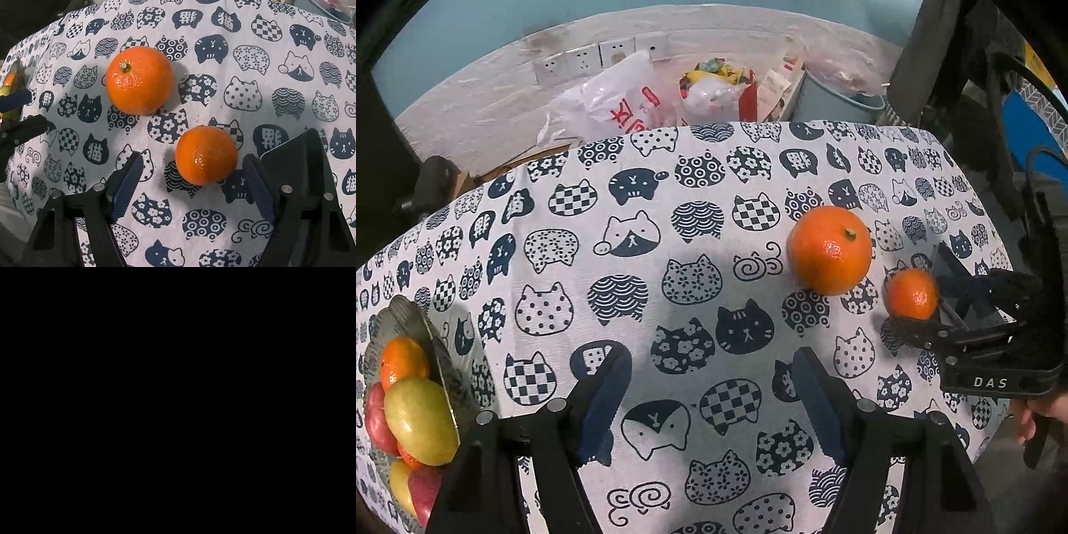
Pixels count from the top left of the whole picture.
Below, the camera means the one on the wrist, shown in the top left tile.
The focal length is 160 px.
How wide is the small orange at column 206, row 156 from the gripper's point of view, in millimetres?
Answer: Approx. 46mm.
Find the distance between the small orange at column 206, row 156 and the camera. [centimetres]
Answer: Approx. 11cm.
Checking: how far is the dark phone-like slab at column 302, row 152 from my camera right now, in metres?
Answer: Approx. 0.12m.
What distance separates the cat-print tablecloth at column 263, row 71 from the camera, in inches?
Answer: Approx. 6in.
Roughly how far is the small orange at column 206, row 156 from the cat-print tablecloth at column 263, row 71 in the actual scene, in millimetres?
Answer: Approx. 114mm.
